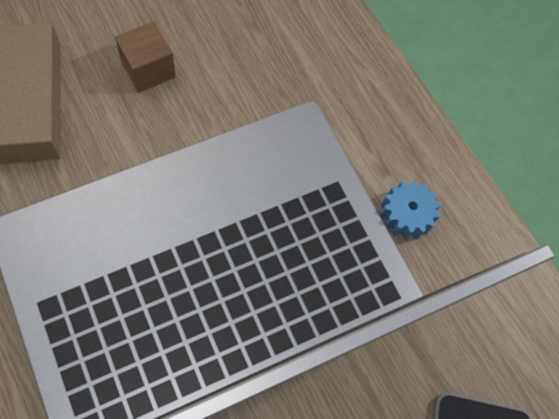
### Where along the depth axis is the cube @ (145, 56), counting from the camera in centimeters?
54.5

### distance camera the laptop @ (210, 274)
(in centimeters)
50.5

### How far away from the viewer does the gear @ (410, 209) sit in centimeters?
53.2

